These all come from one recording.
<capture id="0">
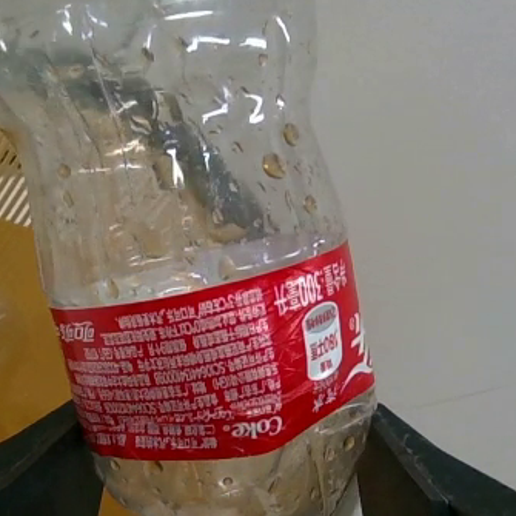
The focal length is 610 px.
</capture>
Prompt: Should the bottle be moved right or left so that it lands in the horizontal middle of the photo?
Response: right

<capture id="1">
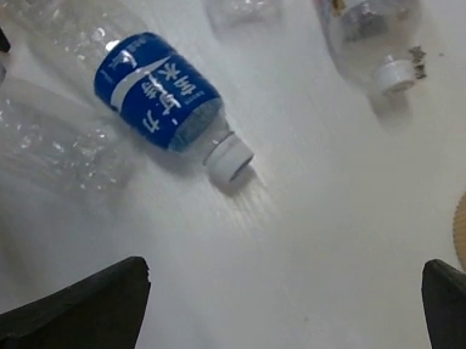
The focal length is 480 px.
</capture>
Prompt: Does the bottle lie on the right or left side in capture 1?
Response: left

